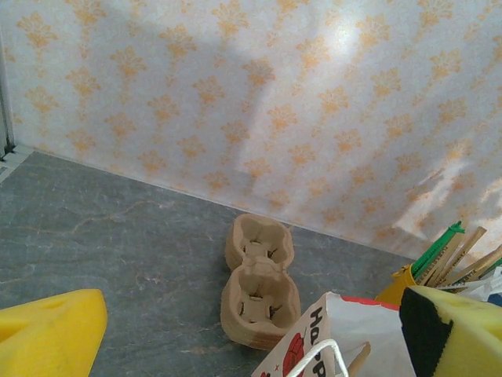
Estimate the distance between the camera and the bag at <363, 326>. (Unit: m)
0.295 m

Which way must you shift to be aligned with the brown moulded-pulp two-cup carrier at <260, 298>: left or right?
Right

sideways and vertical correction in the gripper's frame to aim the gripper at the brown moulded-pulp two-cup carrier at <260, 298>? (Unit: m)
Right 0.016 m, down 0.291 m

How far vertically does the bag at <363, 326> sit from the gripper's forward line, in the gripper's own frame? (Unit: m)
Down 0.175 m

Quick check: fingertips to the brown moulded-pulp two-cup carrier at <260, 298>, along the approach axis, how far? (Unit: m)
0.291 m

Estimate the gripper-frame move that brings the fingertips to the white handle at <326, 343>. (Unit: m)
Right 0.041 m, down 0.074 m, forward 0.044 m

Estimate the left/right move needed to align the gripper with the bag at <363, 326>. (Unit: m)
Right 0.109 m

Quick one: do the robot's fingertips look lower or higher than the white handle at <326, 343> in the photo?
Higher

